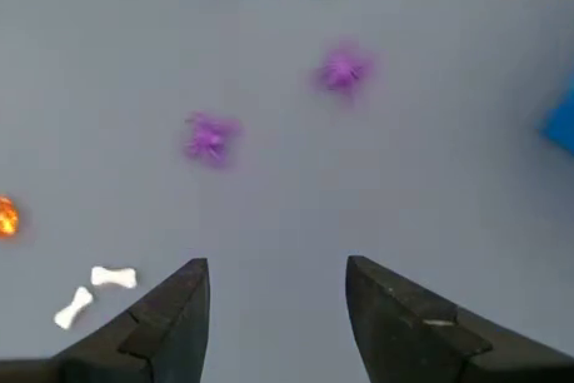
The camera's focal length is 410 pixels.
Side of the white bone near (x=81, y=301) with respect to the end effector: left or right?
It's left for the white bone near (x=81, y=301).
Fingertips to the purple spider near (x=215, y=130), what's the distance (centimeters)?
12.5 cm, roughly.
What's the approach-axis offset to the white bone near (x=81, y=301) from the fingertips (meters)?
0.097 m in the pointing direction.
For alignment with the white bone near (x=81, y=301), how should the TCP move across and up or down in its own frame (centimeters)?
To line the gripper up with the white bone near (x=81, y=301) in its own frame, it should move 9.7 cm to the left and 6.8 cm down.
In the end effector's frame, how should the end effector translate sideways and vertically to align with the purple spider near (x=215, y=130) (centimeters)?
Move the gripper 2.2 cm to the left and 2.2 cm up.
